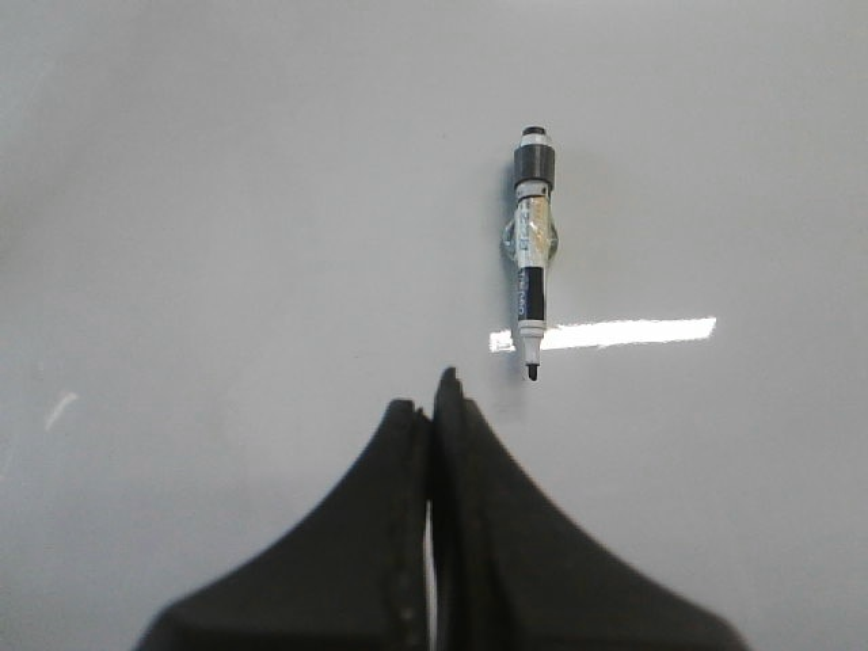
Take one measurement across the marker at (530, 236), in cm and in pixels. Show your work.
True size ≈ 13.5 cm
Edges: (530, 126), (530, 377)
Size in the image = 377 − 126 = 251 px
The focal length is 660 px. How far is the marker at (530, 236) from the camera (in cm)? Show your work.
Distance = focal length × true size / size in the image = 660 × 13.5 / 251 = 35.5 cm
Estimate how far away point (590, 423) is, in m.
0.36
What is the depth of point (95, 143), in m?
0.38
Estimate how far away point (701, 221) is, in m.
0.37
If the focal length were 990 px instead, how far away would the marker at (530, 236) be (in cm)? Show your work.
Distance = focal length × true size / size in the image = 990 × 13.5 / 251 = 53.2 cm
